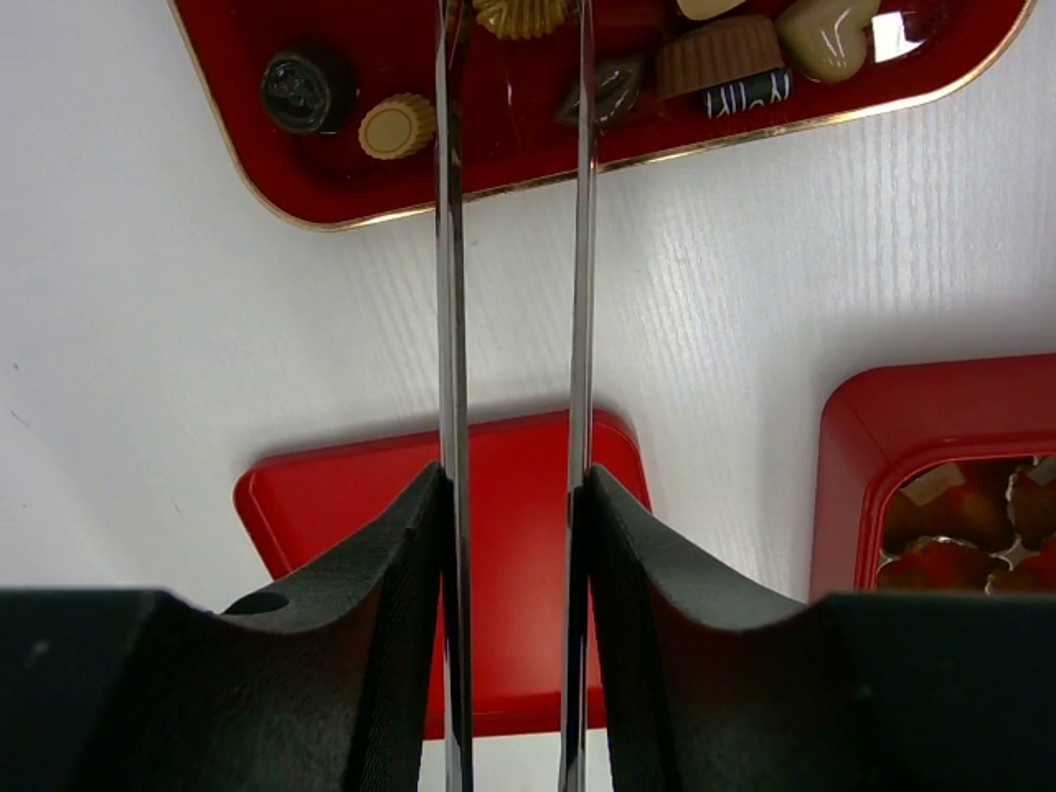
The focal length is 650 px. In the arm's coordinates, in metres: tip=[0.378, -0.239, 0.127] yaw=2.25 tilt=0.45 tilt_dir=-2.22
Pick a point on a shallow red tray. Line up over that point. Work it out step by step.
Shallow red tray: at (495, 185)
Going straight down, the gripper lands at: (550, 325)
Offset right in the image ≈ -0.017 m
Offset up in the image ≈ 0.054 m
Image right, in the arm's axes = (cos(yaw), sin(yaw)) = (cos(2.25), sin(2.25)) = (-0.628, 0.778)
Image up, in the arm's axes = (-sin(yaw), cos(yaw)) = (-0.778, -0.628)
Move = offset right × image right + offset up × image up = -0.017 × (-0.628, 0.778) + 0.054 × (-0.778, -0.628) = (-0.031, -0.047) m
New position = tip + move = (0.378, -0.239) + (-0.031, -0.047) = (0.347, -0.286) m
Distance to move = √((-0.031)² + (-0.047)²) = 0.056 m
Lined up before the move (within 0.02 m)? 0.056 ≥ 0.02, so no
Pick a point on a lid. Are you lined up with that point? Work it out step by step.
Lid: at (339, 495)
Going straight down, the gripper lands at: (550, 325)
Offset right in the image ≈ -0.096 m
Offset up in the image ≈ -0.087 m
Image right, in the arm's axes = (cos(yaw), sin(yaw)) = (cos(2.25), sin(2.25)) = (-0.628, 0.778)
Image up, in the arm's axes = (-sin(yaw), cos(yaw)) = (-0.778, -0.628)
Move = offset right × image right + offset up × image up = -0.096 × (-0.628, 0.778) + (-0.087) × (-0.778, -0.628) = (0.128, -0.020) m
New position = tip + move = (0.378, -0.239) + (0.128, -0.020) = (0.506, -0.259) m
Distance to move = √(0.128² + (-0.020)²) = 0.130 m
Lined up (within 0.02 m)? 0.130 ≥ 0.02, so no
